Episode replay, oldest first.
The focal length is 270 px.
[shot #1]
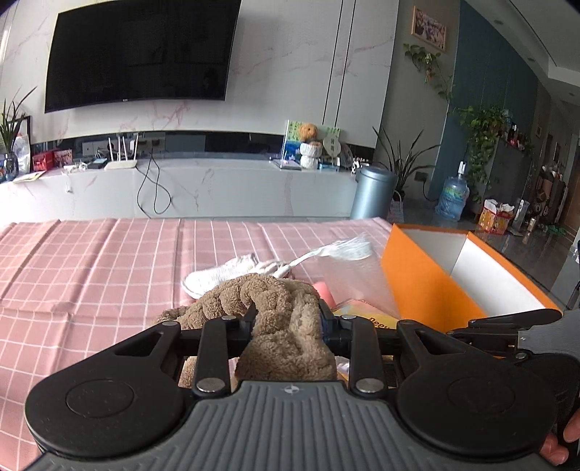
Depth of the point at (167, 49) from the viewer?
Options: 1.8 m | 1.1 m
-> 1.1 m
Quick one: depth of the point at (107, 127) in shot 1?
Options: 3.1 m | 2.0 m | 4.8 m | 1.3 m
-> 1.3 m
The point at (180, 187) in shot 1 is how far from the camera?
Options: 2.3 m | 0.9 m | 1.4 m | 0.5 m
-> 1.4 m
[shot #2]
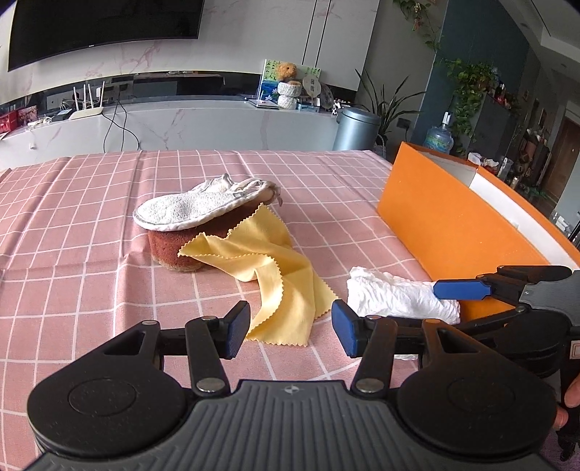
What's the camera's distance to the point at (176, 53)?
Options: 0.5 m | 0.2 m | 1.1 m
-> 1.1 m
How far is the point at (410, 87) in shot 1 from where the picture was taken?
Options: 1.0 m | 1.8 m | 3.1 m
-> 1.8 m
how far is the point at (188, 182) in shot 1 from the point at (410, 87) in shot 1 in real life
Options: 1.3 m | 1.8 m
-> 1.8 m
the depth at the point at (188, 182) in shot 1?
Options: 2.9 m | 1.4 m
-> 1.4 m
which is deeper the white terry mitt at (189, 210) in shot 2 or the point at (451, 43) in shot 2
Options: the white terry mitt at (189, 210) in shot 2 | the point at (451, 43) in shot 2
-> the point at (451, 43) in shot 2
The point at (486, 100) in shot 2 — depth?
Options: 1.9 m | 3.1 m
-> 1.9 m
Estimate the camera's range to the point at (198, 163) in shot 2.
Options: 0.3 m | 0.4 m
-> 0.4 m
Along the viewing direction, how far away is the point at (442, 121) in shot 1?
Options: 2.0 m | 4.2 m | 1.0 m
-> 2.0 m
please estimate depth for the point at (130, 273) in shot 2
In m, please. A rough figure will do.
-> 0.2 m.
